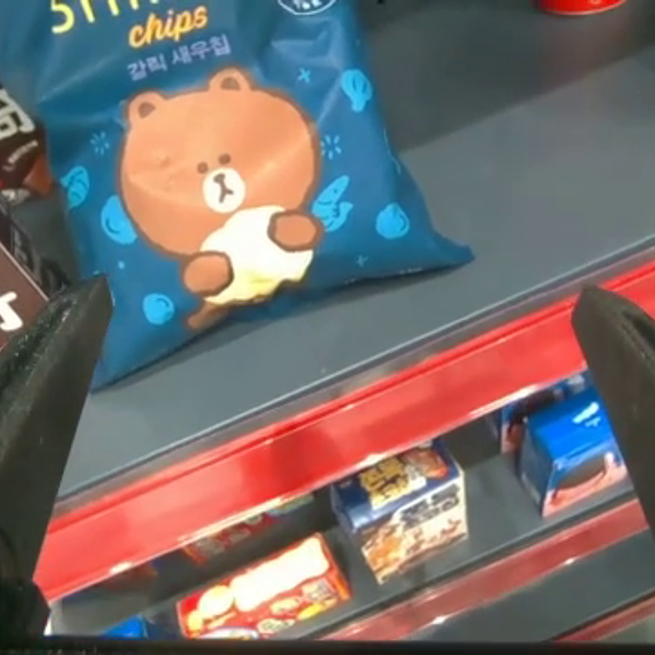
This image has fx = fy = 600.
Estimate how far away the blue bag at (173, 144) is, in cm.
26.2
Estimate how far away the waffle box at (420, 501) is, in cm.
51.9
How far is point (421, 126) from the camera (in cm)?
38.2
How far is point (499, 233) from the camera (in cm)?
31.4
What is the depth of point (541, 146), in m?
0.346
